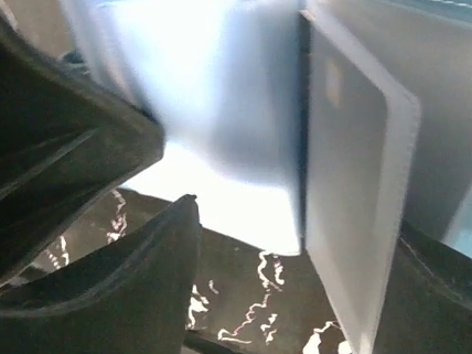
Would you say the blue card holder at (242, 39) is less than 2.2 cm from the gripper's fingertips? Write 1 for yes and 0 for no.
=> 0
